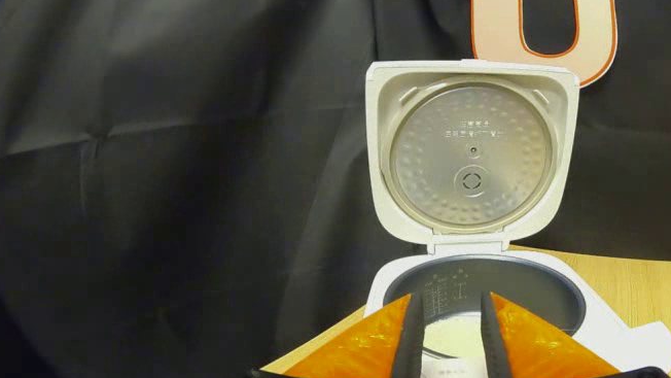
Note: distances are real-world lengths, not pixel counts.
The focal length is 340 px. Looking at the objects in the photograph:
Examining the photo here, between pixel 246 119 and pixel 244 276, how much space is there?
34.9 centimetres

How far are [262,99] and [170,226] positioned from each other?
329mm

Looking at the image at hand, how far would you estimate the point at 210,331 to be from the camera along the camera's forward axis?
0.616 metres

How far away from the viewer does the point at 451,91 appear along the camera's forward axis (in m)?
0.308

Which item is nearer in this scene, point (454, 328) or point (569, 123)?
point (569, 123)

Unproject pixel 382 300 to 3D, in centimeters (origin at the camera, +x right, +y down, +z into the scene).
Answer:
(3.9, 12.3, 30.5)

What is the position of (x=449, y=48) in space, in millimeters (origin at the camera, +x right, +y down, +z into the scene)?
(229, -345, 620)

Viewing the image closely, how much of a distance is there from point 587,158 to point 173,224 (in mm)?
751

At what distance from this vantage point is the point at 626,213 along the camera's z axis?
409mm

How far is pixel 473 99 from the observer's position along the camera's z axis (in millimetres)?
306

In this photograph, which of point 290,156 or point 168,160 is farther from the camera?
point 290,156

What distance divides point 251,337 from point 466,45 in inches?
33.48

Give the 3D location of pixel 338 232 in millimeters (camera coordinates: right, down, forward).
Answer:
(2, 109, 740)

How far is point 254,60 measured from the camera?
609mm

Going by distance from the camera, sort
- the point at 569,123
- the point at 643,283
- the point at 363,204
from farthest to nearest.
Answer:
the point at 363,204 > the point at 643,283 > the point at 569,123

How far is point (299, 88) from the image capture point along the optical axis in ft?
2.214

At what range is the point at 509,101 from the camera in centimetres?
29.7

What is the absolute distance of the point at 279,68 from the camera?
2.111ft

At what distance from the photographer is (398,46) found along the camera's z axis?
710 millimetres

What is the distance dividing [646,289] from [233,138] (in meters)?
0.823

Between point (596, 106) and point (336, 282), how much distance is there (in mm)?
681

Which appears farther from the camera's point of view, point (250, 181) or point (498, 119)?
point (250, 181)

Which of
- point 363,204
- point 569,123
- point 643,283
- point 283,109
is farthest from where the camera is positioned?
point 363,204
